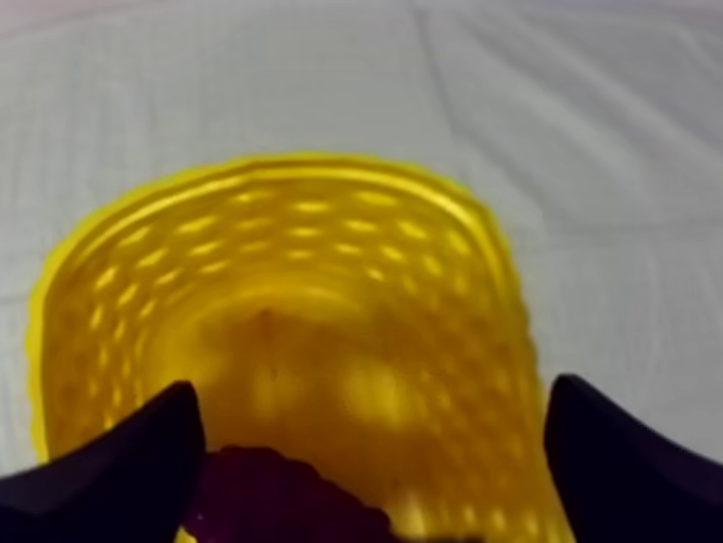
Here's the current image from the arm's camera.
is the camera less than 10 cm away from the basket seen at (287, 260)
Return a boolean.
False
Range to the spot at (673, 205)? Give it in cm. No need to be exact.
That's 34 cm.
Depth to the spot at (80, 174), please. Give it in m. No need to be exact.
0.30 m or so.
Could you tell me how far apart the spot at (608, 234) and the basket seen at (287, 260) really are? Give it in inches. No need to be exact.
Somewhere around 8 in.
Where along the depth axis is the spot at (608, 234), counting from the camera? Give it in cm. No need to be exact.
Close to 33 cm.
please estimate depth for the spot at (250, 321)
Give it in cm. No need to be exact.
About 29 cm from the camera.
